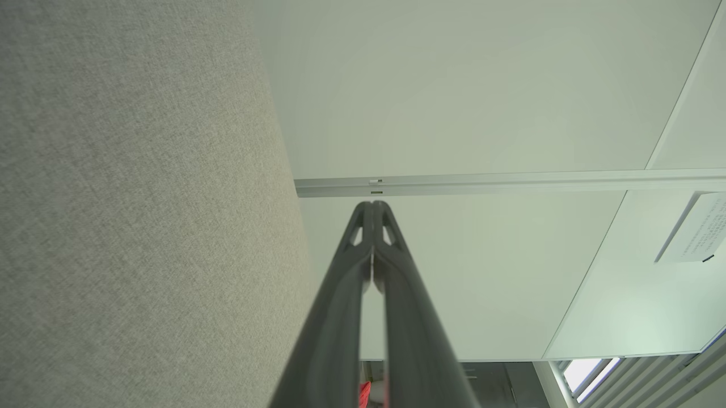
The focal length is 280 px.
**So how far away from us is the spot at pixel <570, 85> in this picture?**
61.2 cm

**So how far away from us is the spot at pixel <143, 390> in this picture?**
15.5 cm

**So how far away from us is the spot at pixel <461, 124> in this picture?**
68.8 cm

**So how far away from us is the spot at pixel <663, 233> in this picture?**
79.8 cm

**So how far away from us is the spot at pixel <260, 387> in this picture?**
29.0 cm

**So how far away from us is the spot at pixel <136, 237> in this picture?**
15.6 cm

